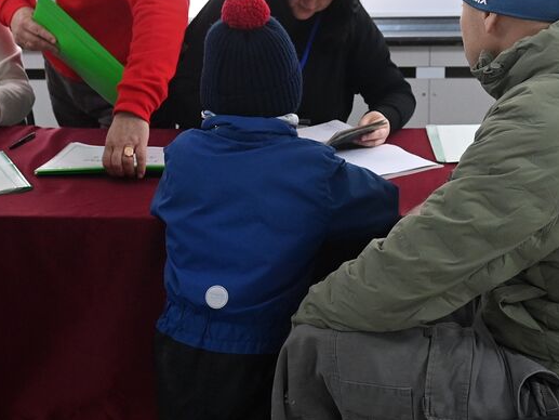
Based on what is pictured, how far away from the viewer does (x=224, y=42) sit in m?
1.51

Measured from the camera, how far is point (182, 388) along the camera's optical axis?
160 cm

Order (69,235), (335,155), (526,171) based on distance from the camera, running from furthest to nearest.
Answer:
(69,235)
(335,155)
(526,171)

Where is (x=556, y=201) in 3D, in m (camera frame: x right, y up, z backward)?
(0.34, 0.01, -1.25)

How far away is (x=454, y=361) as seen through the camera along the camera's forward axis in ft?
4.39

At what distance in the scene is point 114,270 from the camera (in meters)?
1.83

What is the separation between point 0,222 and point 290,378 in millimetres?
684

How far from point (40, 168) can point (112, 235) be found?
34cm

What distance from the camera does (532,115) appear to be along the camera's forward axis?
1256 millimetres

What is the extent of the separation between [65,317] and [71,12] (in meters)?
0.80

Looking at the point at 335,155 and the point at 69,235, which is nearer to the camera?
the point at 335,155

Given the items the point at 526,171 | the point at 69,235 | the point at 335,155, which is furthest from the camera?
the point at 69,235

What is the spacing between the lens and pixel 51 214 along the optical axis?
183cm

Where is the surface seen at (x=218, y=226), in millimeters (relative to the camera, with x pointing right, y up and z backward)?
(-87, -26, -1525)

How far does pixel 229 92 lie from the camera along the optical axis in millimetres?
1511

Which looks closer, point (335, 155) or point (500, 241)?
point (500, 241)

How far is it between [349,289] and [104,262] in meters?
0.60

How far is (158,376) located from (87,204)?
1.30 ft

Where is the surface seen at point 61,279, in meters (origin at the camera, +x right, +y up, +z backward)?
(-0.38, -0.13, -1.85)

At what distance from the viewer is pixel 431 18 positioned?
140 inches

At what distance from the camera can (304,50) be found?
2367mm

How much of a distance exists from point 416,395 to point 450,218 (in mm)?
239
